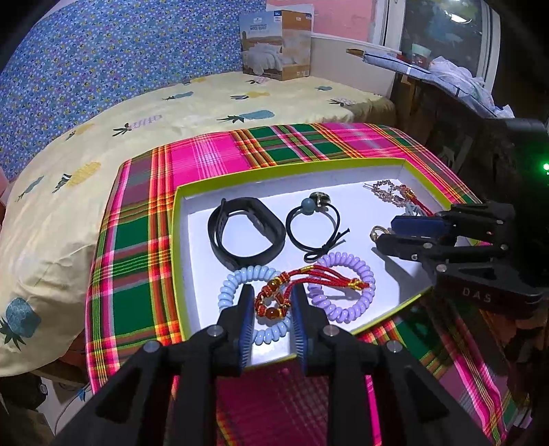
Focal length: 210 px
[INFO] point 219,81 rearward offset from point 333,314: 850 millimetres.
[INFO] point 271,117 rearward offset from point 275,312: 436 millimetres.
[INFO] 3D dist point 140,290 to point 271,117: 585 millimetres.
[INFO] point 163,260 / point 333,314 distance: 136 millimetres.
